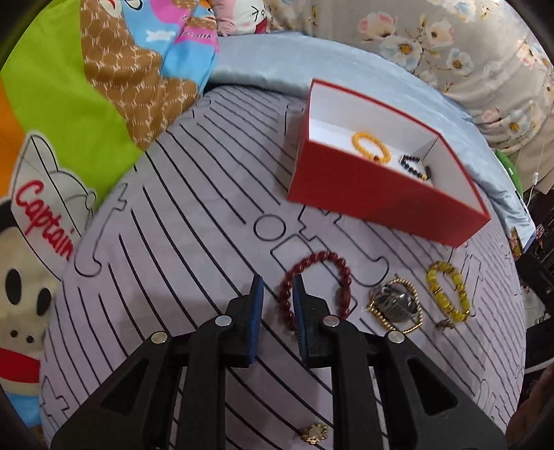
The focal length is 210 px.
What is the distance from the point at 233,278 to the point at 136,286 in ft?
0.237

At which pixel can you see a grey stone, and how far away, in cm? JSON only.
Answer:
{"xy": [396, 300], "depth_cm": 13.6}

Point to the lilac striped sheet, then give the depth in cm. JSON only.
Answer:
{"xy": [193, 214], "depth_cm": 16.2}

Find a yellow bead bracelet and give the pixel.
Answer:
(431, 281)

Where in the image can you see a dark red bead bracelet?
(326,256)

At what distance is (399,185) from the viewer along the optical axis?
0.145 meters

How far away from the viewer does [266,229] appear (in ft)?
0.549

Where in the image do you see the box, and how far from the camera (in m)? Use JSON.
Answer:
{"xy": [381, 187], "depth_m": 0.152}

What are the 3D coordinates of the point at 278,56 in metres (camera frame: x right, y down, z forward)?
(0.002, -0.388, 0.379)

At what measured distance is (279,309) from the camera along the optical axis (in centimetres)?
13.5

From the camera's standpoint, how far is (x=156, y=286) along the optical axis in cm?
12.6

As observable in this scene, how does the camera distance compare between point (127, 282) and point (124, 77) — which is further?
point (124, 77)

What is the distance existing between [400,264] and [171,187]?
0.219m

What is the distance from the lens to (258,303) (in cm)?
9.6

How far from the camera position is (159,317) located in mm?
115

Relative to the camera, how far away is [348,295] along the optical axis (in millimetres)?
148

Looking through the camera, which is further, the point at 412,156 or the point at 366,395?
the point at 412,156

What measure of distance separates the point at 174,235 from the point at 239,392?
120mm

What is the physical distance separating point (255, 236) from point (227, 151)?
0.344 ft

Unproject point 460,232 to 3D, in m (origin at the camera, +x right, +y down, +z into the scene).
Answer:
(0.203, 0.008, 0.171)

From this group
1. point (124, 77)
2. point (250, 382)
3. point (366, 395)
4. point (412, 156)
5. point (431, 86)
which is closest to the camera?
point (366, 395)

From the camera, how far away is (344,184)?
158mm
